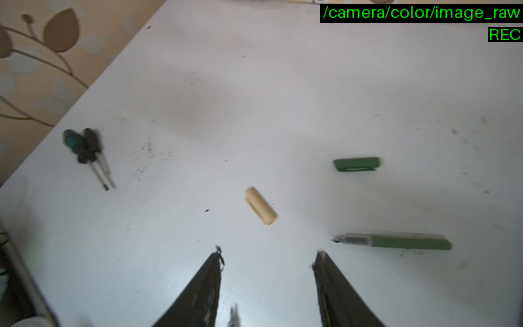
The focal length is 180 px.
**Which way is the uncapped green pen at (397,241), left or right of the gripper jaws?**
right

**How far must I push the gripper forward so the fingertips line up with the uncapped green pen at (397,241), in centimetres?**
8.5

